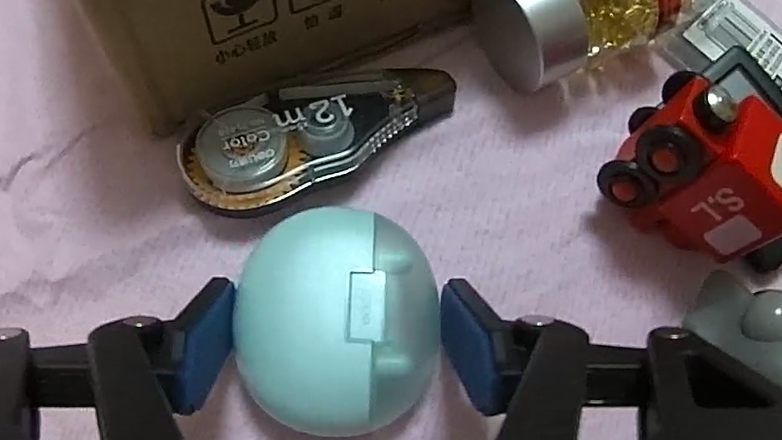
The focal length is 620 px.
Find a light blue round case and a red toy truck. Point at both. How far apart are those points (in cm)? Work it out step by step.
Light blue round case: pixel (324, 336), depth ≈ 12.7 cm
Red toy truck: pixel (705, 170), depth ≈ 13.8 cm
Difference across the image ≈ 10.2 cm
Depth difference = 13.8 - 12.7 = 1.1 cm
Total distance = √(difference across the image² + depth difference²) = √(10.2² + 1.1²) = 10.3 cm
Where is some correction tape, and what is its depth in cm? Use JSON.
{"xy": [299, 136], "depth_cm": 17.6}
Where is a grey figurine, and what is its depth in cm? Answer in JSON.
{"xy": [771, 344], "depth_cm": 11.6}
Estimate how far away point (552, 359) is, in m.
0.09
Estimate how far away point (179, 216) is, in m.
0.17
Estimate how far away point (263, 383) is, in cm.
12.9
